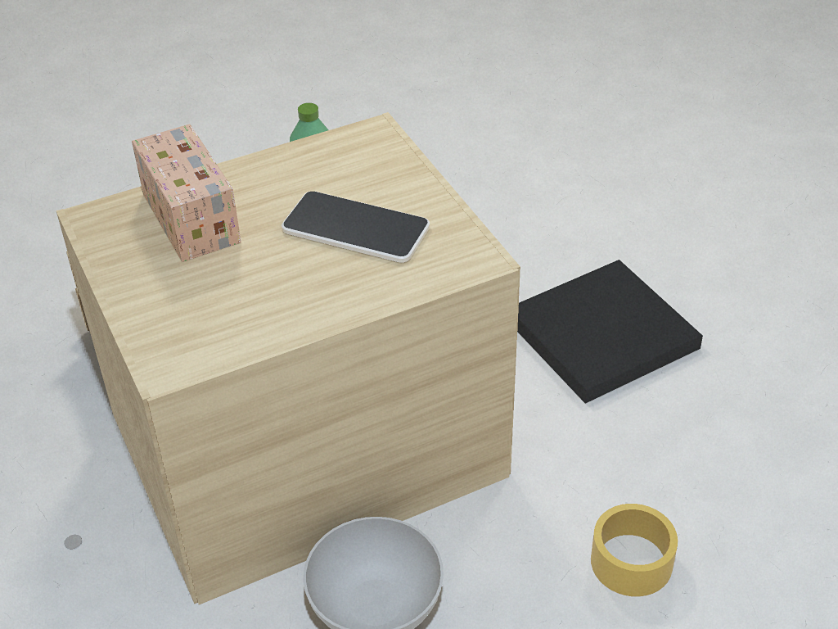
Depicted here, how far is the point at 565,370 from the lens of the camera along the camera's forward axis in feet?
5.310

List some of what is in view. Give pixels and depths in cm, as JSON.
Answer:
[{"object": "coin", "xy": [73, 542], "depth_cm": 145.9}]

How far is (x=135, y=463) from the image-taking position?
1.528 meters

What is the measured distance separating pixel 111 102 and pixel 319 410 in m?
1.054

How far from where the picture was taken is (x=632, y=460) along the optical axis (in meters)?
1.534

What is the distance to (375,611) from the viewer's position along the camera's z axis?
137.9cm

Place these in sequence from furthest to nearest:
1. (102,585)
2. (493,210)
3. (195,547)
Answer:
(493,210), (102,585), (195,547)

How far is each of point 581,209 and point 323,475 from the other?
2.384ft

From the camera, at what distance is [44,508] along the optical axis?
1499 millimetres

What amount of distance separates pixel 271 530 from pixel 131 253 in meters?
0.337

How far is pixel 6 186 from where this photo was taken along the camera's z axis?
196.6 centimetres

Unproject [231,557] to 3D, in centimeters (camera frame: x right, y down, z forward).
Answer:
(-20.6, 26.6, 136.8)

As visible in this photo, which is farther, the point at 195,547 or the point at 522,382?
the point at 522,382

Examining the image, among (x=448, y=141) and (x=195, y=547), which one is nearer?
(x=195, y=547)

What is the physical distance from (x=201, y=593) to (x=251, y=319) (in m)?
0.343

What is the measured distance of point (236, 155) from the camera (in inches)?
79.30

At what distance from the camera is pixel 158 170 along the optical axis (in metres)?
1.303

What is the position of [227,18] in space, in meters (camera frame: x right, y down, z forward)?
(-0.357, -0.553, 2.330)
